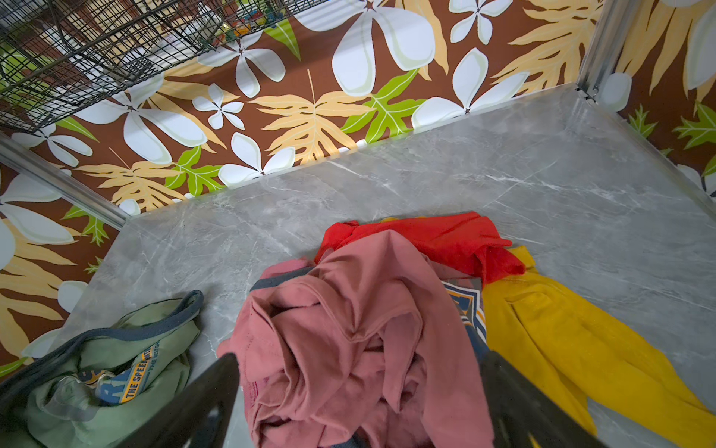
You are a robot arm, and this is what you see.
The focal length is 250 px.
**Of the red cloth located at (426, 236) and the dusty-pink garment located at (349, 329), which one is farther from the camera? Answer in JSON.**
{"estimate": "red cloth"}

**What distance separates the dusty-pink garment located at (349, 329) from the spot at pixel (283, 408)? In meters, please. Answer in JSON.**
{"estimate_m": 0.070}

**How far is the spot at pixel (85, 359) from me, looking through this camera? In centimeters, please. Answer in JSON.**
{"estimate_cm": 35.5}

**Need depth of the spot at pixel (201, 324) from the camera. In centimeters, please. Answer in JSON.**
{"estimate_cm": 43.5}

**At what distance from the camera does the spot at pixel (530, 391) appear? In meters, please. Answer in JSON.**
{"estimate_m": 0.071}

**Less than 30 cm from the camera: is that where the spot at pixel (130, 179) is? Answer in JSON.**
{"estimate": false}

